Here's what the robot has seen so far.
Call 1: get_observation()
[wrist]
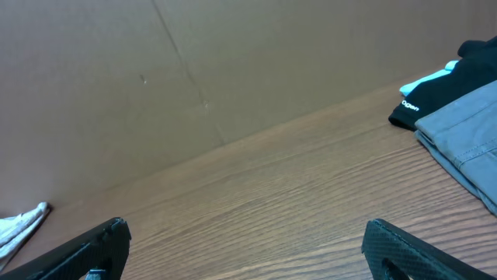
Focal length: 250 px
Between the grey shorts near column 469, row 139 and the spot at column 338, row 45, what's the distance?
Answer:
approximately 32.9 cm
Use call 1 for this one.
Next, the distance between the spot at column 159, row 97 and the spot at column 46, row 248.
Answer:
approximately 41.4 cm
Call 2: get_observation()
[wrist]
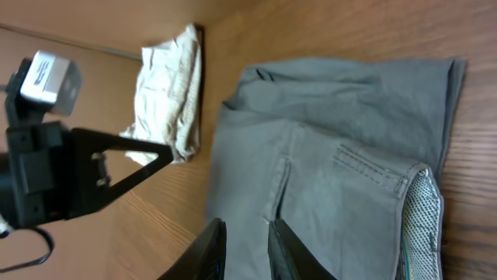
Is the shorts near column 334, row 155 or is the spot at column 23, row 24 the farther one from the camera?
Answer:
the spot at column 23, row 24
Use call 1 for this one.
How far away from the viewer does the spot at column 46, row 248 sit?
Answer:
approximately 54.8 cm
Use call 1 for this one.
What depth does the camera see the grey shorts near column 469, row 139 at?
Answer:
approximately 29.9 cm
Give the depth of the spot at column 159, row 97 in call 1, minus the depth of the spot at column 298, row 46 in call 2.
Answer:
28.4 cm
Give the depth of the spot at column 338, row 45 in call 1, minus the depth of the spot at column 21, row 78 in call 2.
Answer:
35.8 cm
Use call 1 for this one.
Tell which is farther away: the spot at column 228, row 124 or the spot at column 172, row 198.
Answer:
the spot at column 228, row 124
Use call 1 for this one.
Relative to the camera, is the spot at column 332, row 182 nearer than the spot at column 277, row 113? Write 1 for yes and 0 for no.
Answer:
1
